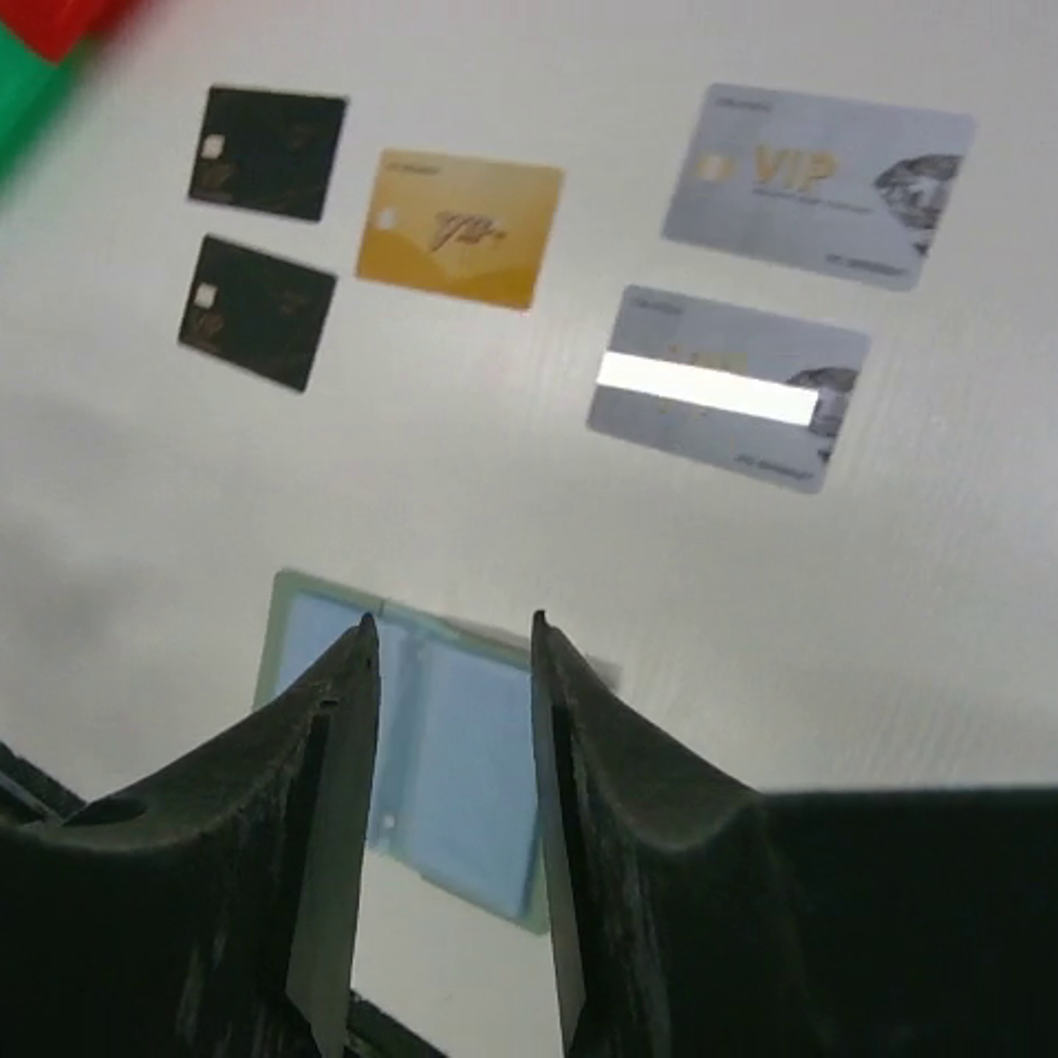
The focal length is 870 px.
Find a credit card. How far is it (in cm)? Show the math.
Pixel: (730, 386)
Endpoints: (606, 352), (845, 416)
Apparent span = sqrt((845 - 606)**2 + (416 - 352)**2) = 247 px
Actual span ~ 8.5 cm
Depth = focal length * actual span / apparent span = 870 * 8.5 / 247 = 29.9 cm
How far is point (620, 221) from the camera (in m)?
0.31
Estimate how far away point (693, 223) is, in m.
0.30
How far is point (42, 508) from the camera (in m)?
0.47
